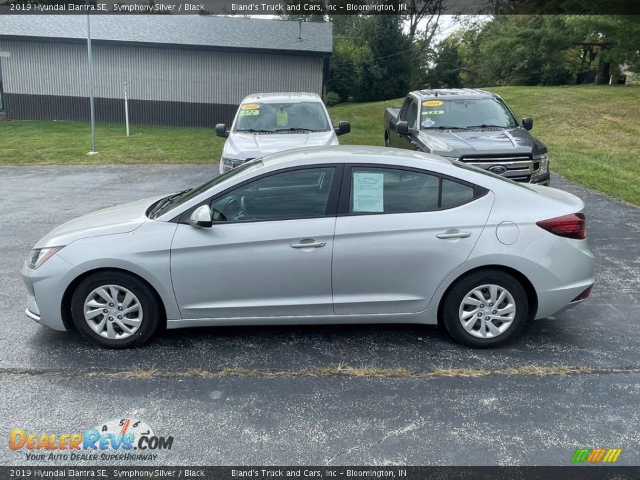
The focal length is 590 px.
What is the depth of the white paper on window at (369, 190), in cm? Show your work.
Endpoints: (367, 172), (367, 213)
Actual size ≈ 32.0 cm
Size in the image = 213 - 172 = 41 px
Depth = focal length * actual size / size in the image = 590 * 32.0 / 41 = 460.5 cm
